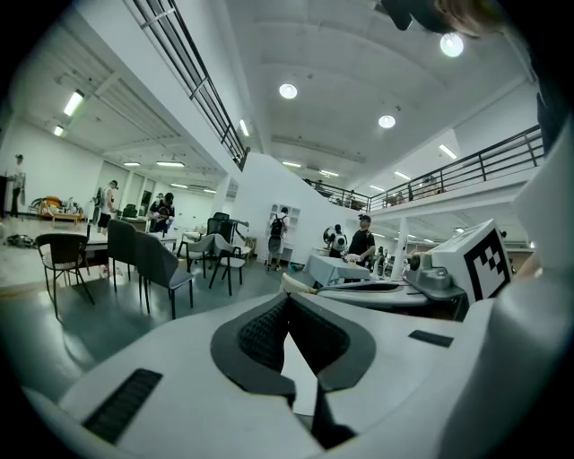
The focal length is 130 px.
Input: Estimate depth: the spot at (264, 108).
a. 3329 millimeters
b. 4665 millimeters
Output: b
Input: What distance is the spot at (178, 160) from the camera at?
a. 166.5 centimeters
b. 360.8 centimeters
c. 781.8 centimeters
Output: b
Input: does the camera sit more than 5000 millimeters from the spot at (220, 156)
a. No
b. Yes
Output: a
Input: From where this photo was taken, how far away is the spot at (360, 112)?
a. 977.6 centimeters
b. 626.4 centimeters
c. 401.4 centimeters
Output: c
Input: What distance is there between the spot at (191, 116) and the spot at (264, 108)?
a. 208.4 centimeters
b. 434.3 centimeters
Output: b
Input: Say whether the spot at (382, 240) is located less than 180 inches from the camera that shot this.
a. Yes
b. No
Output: b
